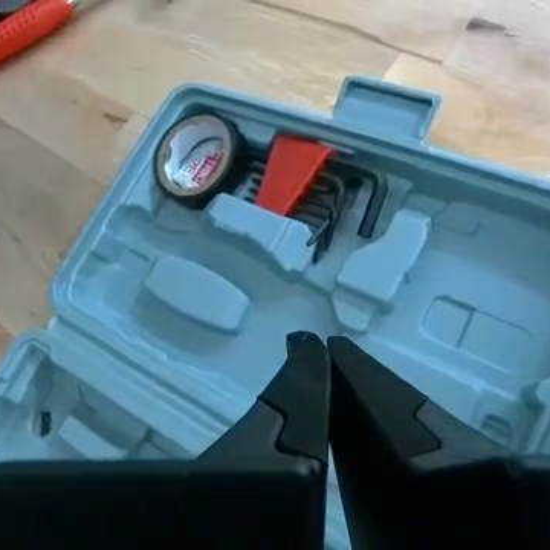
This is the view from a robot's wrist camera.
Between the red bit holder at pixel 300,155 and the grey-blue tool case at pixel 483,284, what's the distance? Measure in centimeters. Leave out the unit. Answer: 9.0
